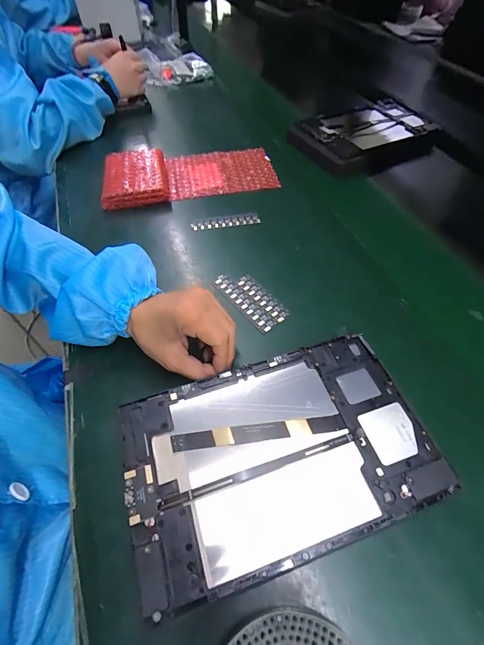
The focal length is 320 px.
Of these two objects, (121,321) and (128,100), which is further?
(128,100)

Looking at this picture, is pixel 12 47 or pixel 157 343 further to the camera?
pixel 12 47

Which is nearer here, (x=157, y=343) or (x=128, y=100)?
(x=157, y=343)

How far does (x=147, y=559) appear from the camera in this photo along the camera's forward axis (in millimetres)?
215

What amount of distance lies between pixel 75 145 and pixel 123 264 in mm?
474

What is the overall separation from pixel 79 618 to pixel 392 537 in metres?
0.230

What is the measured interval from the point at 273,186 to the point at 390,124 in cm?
31.1

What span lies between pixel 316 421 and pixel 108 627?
20.6cm

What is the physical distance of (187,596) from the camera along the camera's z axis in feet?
0.668

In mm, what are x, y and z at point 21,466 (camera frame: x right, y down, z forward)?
(-212, 139, 303)

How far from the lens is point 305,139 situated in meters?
0.581

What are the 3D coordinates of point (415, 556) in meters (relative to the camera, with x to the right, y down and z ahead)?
(0.128, 0.172, 0.232)

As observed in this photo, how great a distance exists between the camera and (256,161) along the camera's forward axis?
53.4 cm

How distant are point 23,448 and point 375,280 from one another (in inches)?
17.29

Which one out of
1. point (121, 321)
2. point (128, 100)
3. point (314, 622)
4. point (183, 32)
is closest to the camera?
point (314, 622)

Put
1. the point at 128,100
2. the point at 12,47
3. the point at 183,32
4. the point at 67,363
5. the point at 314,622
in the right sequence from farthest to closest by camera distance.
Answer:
the point at 183,32
the point at 128,100
the point at 12,47
the point at 67,363
the point at 314,622

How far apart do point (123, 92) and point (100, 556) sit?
31.15 inches

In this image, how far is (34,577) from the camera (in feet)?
0.961

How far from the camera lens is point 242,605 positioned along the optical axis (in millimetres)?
217

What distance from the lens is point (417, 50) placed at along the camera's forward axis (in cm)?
106.9

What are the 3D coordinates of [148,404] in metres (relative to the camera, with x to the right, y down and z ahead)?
(-0.082, 0.072, 0.276)

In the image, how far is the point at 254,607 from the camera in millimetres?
216

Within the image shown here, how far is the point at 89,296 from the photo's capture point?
0.937 feet
